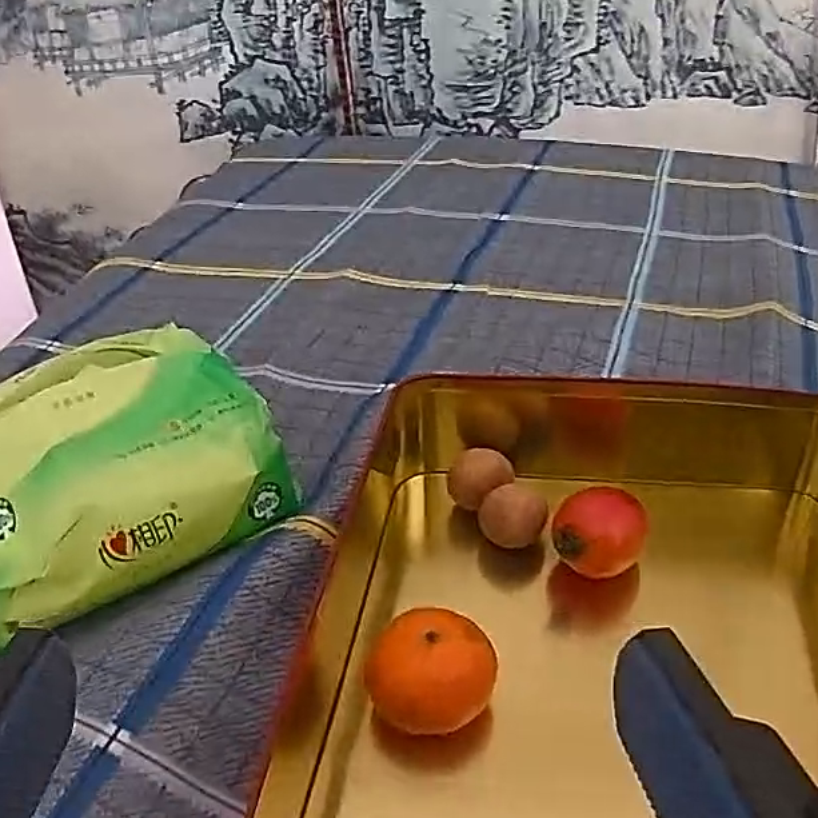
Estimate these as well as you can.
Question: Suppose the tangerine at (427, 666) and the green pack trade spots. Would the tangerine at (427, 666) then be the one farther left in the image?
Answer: Yes.

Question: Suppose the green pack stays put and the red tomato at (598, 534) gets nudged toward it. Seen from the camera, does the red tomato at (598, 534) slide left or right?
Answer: Left.

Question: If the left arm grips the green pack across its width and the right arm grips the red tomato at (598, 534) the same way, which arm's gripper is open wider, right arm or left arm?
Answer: Left arm.

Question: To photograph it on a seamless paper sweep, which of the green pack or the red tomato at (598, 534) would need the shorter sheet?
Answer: The red tomato.

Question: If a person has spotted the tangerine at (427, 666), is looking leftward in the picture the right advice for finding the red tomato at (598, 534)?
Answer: No.

